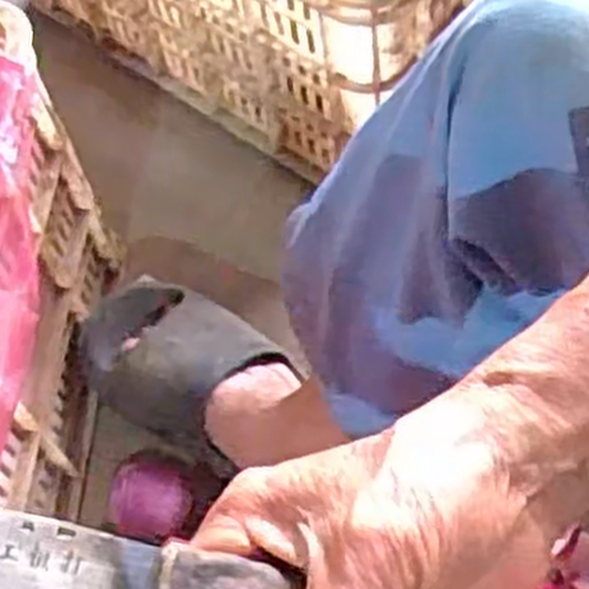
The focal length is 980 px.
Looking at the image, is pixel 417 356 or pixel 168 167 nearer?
pixel 417 356

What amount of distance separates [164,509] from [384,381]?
0.812 feet

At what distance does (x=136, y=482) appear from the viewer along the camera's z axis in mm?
783

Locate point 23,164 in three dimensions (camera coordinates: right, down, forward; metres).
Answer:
(-0.185, -0.089, 0.671)

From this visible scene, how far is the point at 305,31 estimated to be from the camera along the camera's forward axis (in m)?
0.745

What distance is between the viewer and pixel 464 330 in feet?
1.679

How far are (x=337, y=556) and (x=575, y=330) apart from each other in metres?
0.105

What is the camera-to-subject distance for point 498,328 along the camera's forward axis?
50.5cm

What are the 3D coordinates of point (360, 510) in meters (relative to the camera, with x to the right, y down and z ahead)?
(0.018, 0.057, 0.273)

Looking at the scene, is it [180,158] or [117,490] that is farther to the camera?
[180,158]

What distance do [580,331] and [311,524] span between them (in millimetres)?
103

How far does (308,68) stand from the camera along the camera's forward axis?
0.773 metres

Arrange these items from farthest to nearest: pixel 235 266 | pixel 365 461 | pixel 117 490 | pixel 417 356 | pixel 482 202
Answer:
pixel 235 266, pixel 117 490, pixel 417 356, pixel 482 202, pixel 365 461

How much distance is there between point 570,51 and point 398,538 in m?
0.217

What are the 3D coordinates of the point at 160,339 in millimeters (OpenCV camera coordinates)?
(-100, 32, 753)

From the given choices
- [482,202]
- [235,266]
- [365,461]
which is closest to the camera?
[365,461]

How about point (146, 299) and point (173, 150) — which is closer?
point (146, 299)

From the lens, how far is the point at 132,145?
93.8 cm

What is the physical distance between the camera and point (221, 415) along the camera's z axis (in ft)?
2.386

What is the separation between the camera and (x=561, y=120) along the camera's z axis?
0.394 meters

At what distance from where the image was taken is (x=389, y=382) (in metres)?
0.603

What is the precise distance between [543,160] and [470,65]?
2.23 inches

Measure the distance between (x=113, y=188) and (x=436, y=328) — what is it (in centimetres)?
46.1
